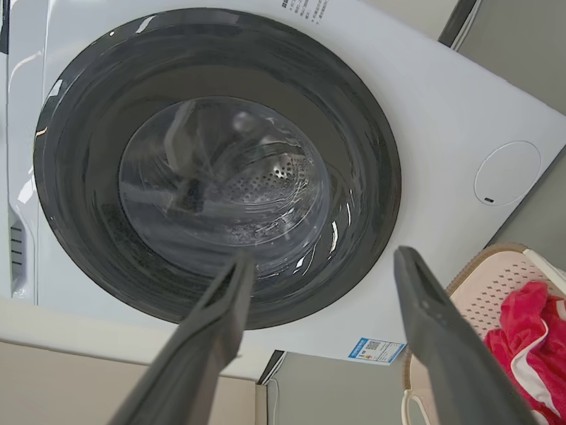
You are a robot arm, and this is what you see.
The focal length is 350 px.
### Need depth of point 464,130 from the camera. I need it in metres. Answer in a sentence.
Looking through the camera, point 464,130 is about 0.455 metres away.

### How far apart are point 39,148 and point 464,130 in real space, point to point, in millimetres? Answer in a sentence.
The estimated distance from point 464,130 to point 39,148 is 543 millimetres.

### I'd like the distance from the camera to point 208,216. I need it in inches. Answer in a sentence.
In this image, the depth of point 208,216 is roughly 22.4 inches.

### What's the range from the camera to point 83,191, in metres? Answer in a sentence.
Relative to the camera, point 83,191 sits at a depth of 0.490 metres.

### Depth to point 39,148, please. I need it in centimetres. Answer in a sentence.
The z-distance from the camera to point 39,148 is 44.7 centimetres.

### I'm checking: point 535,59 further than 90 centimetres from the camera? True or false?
False

